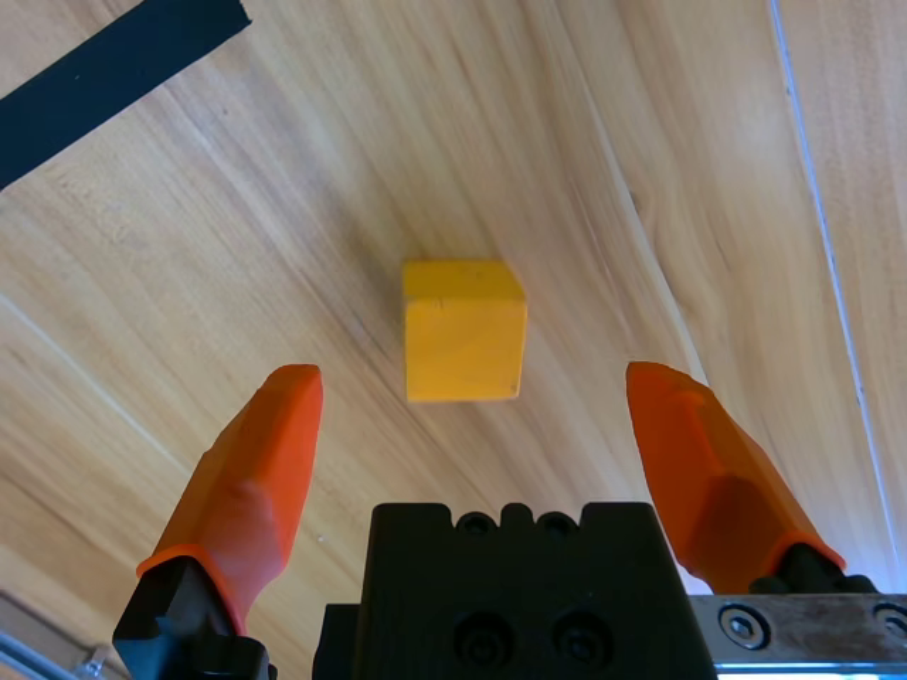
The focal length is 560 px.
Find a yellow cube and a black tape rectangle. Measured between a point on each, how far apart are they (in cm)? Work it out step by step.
Yellow cube: pixel (464, 303), depth ≈ 17.7 cm
Black tape rectangle: pixel (159, 36), depth ≈ 17.0 cm
Difference in the image plane ≈ 12.6 cm
Depth difference = 17.7 - 17.0 = 0.7 cm
Total distance = √(difference in the image plane² + depth difference²) = √(12.6² + 0.7²) = 12.6 cm
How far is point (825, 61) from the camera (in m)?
0.20
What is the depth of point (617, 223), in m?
0.21
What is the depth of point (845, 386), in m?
0.27
